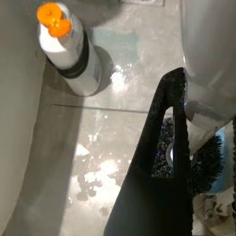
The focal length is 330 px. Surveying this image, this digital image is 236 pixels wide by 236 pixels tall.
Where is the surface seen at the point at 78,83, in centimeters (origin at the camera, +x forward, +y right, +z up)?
(59.6, -6.5, 6.0)

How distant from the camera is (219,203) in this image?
21.37 inches

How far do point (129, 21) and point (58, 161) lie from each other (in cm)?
32.0

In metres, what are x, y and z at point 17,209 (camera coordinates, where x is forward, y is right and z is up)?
(0.662, -0.180, -0.167)

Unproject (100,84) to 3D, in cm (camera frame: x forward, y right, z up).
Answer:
(69.1, -3.3, 6.7)

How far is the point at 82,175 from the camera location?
663 millimetres

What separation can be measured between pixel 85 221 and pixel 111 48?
34.4 cm

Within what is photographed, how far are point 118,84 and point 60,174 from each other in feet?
0.680

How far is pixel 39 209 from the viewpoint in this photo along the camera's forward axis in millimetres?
660

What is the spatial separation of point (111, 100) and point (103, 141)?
0.083 meters

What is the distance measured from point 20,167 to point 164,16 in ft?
1.365

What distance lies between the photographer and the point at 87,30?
2.335 feet

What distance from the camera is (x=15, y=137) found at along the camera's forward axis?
2.009ft

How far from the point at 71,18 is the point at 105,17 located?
0.259 m

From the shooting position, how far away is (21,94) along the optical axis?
2.016 feet

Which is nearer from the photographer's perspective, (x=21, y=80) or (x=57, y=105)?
(x=21, y=80)

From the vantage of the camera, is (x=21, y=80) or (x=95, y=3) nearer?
(x=21, y=80)

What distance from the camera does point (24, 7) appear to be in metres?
0.621

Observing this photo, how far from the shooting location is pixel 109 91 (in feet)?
2.251

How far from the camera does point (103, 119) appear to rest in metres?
0.677
